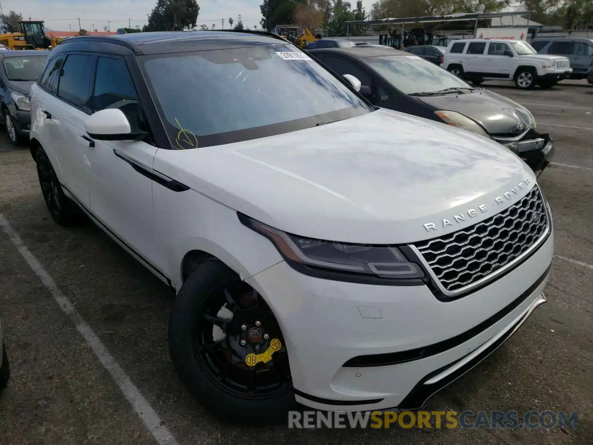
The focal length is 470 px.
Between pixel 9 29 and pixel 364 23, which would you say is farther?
pixel 9 29

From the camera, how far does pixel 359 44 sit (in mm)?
7938

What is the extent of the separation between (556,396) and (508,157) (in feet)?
4.30

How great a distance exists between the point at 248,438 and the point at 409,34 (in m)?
41.0

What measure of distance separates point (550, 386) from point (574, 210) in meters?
3.32

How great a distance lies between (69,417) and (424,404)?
70.1 inches

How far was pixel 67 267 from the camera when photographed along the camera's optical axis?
4047 mm

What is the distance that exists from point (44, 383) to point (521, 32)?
30922 millimetres

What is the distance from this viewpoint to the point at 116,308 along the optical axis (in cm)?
341

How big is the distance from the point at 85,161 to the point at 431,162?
2.56m

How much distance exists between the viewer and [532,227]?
235 centimetres

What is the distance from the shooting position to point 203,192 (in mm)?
2254

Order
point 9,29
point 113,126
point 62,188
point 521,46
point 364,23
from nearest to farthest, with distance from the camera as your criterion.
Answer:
point 113,126, point 62,188, point 521,46, point 364,23, point 9,29

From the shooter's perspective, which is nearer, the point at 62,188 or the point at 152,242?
the point at 152,242

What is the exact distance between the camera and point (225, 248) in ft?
6.80

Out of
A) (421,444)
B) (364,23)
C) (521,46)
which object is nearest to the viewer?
(421,444)

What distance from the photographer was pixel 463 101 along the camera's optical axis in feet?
20.5

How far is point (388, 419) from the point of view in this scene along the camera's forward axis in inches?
93.0

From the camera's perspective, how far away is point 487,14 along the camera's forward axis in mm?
32031

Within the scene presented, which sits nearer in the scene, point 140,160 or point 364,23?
point 140,160

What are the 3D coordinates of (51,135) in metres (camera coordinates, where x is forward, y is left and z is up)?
(4.29, 2.22, 0.79)

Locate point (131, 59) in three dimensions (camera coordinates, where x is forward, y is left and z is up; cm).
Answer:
(297, 104, 102)

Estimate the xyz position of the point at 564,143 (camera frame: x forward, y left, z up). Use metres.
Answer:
(8.66, -4.88, 1.44)
